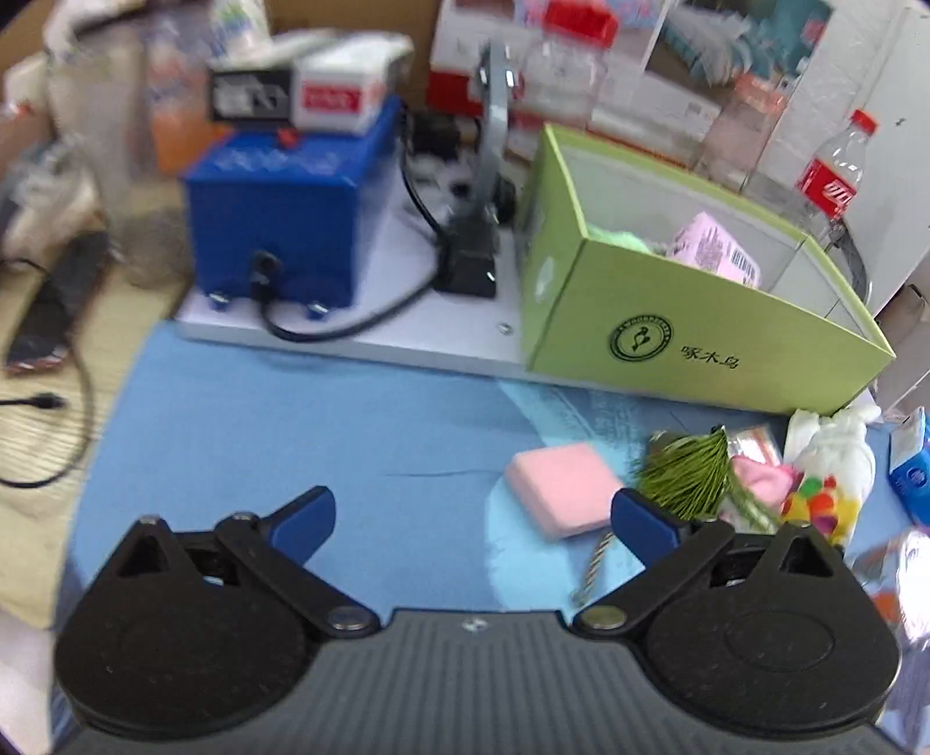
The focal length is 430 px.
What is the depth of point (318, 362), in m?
0.23
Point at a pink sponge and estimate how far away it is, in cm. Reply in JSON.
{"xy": [567, 486], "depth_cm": 19.6}
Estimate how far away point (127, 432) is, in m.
0.17
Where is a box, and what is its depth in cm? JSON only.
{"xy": [631, 320], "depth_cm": 20.4}
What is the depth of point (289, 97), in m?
0.18
